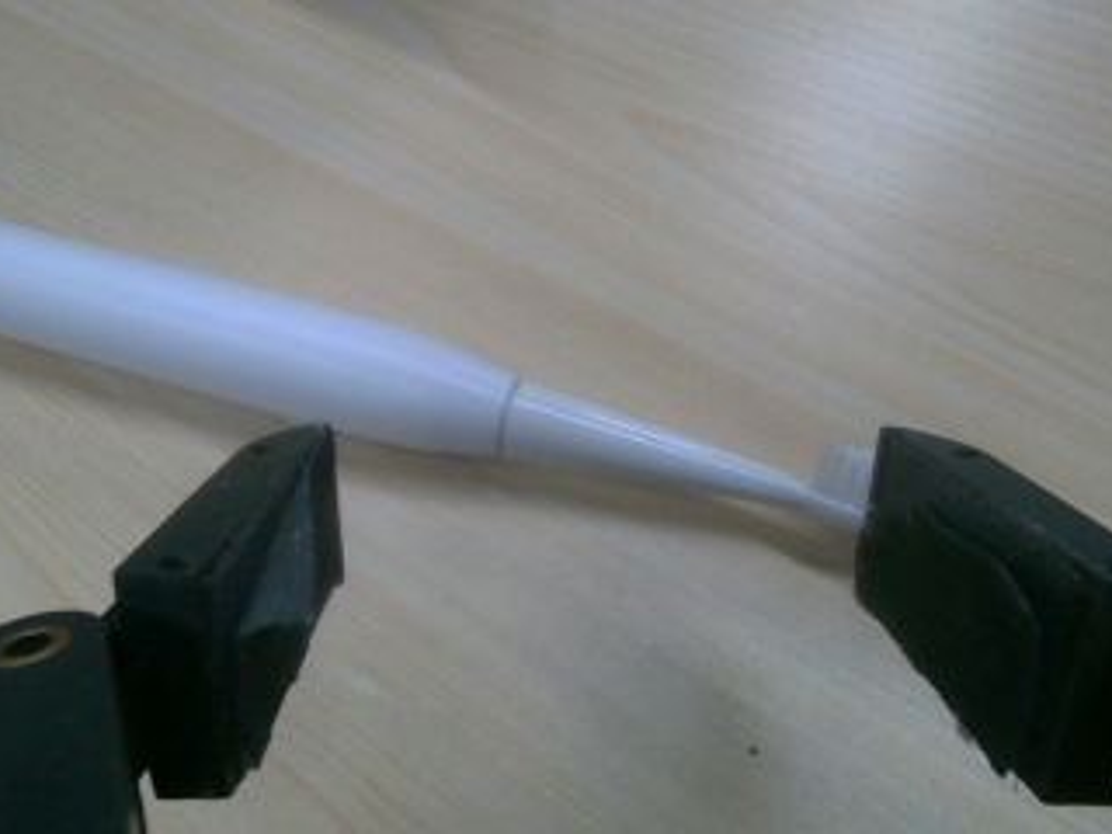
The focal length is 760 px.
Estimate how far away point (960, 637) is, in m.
0.080
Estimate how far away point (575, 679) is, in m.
0.139
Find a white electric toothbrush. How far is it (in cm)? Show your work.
Location: (227, 342)
Opposite edges: (337, 427), (367, 317)
Span in the image = √((367 - 337)² + (427 - 317)²) = 114 px
Real span ≈ 2.4 cm
Depth = focal length · real span / span in the image = 760 · 2.4 / 114 = 16.0 cm
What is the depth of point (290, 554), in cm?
8.2
